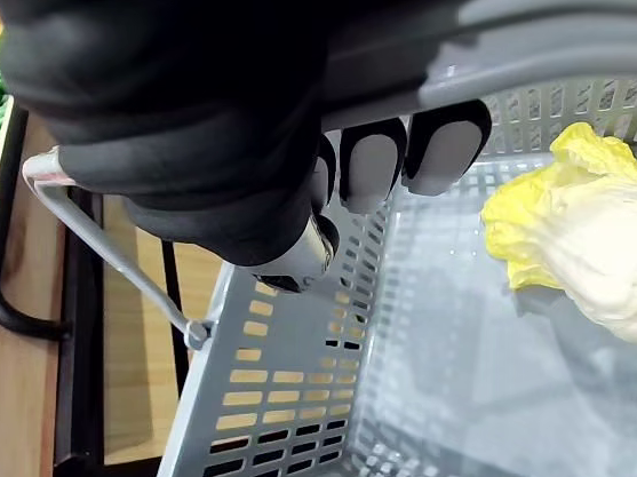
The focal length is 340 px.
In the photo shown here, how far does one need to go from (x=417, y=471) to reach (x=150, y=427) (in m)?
0.253

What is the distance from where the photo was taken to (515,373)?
0.278 m

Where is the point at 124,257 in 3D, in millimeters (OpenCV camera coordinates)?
(-86, 9, 149)

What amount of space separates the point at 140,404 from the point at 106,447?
5.2 cm

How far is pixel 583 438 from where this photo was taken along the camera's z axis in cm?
24.5

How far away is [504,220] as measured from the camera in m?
0.265

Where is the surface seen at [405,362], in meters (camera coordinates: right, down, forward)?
(0.079, 0.113, 0.316)

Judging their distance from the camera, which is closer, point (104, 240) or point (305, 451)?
point (104, 240)

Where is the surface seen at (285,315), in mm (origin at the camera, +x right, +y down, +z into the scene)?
(-26, 60, 269)

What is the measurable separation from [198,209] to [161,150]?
0.050 feet

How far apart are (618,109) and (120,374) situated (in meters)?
0.472

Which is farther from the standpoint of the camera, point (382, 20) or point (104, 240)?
point (104, 240)

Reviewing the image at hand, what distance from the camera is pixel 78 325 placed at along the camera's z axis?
1.081 feet

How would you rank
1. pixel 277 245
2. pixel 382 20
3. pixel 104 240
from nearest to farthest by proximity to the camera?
pixel 382 20 → pixel 277 245 → pixel 104 240

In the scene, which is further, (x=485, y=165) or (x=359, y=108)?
(x=485, y=165)

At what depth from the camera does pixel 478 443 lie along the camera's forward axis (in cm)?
27.2

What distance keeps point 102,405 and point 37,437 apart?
0.056 m

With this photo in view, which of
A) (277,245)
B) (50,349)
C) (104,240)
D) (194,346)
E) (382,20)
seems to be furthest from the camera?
(50,349)

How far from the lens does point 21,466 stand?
23.6 cm

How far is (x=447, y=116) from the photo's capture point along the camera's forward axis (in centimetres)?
8.6

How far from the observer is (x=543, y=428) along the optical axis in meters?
0.258

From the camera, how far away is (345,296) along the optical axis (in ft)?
1.056

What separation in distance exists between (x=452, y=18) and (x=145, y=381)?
411mm
